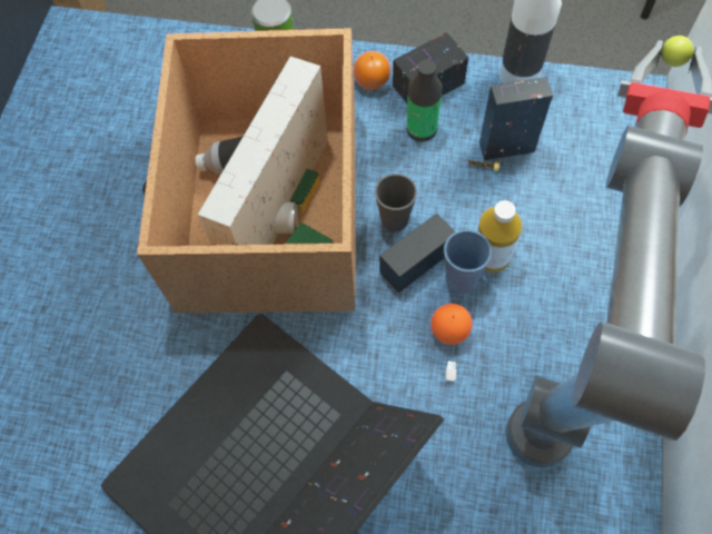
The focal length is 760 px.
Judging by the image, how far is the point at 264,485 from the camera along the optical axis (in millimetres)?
1124

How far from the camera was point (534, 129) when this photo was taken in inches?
51.44

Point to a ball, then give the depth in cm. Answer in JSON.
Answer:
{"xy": [676, 51], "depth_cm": 101.0}

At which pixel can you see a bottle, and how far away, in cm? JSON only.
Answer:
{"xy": [424, 102], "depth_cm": 128.8}

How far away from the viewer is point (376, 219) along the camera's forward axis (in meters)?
1.32

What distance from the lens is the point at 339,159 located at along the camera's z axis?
54.20 inches

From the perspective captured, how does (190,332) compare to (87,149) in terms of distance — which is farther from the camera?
(87,149)

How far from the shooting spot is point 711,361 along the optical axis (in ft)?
3.35

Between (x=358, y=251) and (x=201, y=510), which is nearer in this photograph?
(x=201, y=510)

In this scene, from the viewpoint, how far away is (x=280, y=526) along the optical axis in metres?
1.07

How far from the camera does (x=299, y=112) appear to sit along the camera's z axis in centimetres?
119.8

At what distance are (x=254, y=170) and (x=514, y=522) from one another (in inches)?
25.07

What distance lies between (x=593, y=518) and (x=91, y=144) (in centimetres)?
106.7

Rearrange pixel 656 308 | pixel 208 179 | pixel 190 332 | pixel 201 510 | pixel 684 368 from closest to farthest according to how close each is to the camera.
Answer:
pixel 684 368 < pixel 656 308 < pixel 201 510 < pixel 190 332 < pixel 208 179

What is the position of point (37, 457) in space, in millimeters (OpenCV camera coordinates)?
(-491, 294, 1163)

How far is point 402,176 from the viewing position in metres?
1.25

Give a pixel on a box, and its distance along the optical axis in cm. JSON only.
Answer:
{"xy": [269, 160], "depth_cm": 114.7}

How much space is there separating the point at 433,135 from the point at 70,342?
72.3cm

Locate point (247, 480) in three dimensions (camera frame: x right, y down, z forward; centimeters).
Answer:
(-16.1, 31.6, 112.8)

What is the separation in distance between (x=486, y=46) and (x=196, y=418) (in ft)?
5.64
